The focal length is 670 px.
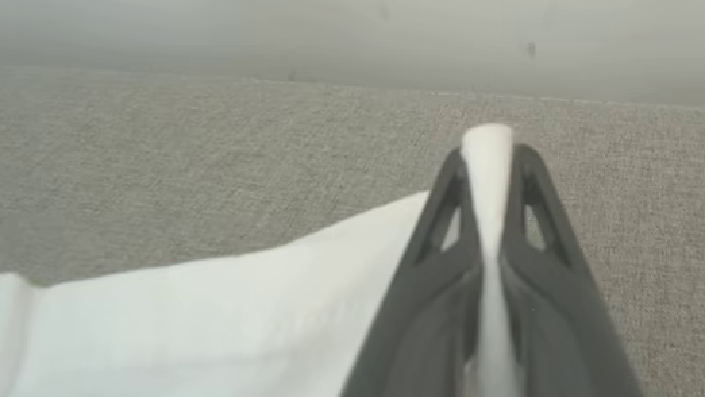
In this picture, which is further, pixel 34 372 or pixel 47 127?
pixel 47 127

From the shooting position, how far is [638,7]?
0.305 m

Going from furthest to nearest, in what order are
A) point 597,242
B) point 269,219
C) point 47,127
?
point 47,127
point 269,219
point 597,242

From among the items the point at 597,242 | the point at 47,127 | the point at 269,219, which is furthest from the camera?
the point at 47,127

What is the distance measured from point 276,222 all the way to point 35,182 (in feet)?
0.319

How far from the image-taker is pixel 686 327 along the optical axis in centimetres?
16.6

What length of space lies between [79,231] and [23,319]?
3.5cm

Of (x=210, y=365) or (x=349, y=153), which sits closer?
(x=210, y=365)

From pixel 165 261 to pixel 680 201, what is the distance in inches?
6.29

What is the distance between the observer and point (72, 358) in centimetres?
20.9

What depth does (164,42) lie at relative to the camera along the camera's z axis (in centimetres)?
48.1

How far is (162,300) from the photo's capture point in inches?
8.14

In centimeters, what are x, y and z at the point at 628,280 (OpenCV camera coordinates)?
(7.6, 2.4, 17.9)

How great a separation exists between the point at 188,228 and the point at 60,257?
0.131 feet

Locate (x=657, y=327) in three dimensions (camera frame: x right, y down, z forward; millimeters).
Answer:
(79, 35, 168)

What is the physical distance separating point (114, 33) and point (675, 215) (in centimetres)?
41.8

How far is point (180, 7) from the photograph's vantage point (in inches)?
17.44

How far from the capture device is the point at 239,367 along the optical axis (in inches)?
7.52

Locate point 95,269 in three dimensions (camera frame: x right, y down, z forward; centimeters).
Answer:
(-7.6, 2.0, 23.0)

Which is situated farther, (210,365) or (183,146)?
(183,146)

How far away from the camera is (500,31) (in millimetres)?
356

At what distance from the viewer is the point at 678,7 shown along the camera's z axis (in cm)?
29.5

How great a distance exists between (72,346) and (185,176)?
66 millimetres
